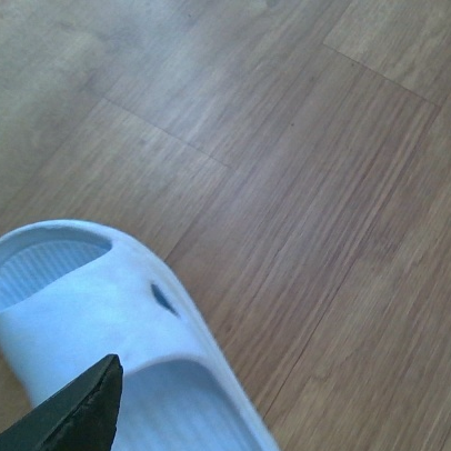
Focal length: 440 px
Q1. Looking down the gripper's axis, how far ahead of the tips is the pale blue slipper located at [93, 322]? Use metres. Roughly is fine. Return JSON.
A1. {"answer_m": 0.10}

Q2. Q: lateral offset of the pale blue slipper located at [93, 322] from the end effector's fingertips. Use metres. Roughly is fine. Return JSON. Count right as positive.
A2. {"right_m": -0.10}

